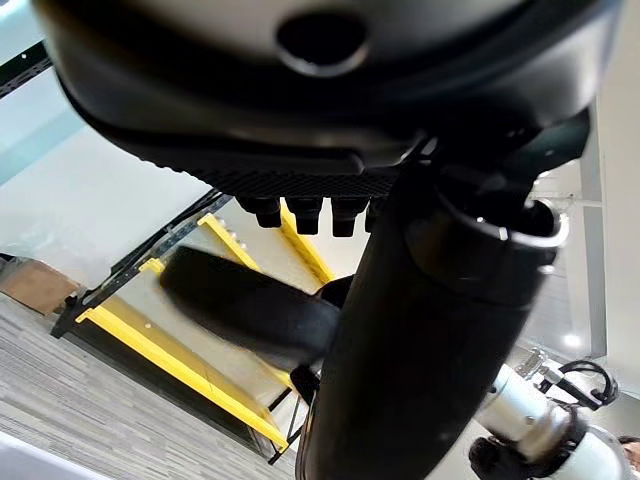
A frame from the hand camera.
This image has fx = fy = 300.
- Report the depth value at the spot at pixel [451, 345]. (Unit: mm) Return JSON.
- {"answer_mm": 70}
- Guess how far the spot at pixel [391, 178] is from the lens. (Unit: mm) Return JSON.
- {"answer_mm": 71}
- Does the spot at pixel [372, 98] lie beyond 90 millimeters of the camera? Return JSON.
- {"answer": false}
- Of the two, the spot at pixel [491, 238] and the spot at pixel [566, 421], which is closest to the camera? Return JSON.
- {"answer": "spot at pixel [491, 238]"}
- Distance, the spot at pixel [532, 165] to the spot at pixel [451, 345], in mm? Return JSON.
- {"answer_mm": 42}
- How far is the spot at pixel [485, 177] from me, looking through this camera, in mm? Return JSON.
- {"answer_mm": 61}
